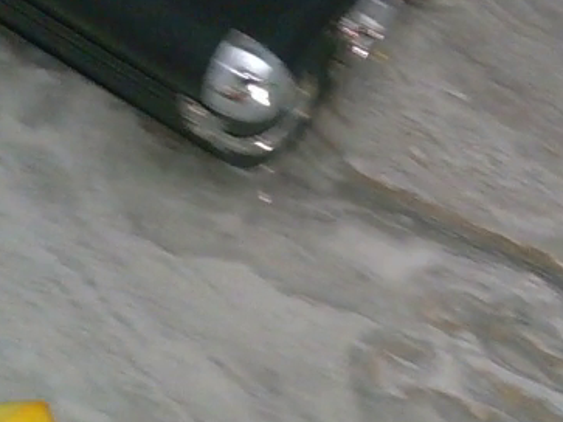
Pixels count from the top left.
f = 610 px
measured depth of the spot at [328, 329]	19.5 cm
measured depth of the spot at [179, 278]	20.0 cm
measured depth of the spot at [166, 273]	20.0 cm
measured depth of the spot at [11, 325]	19.5 cm
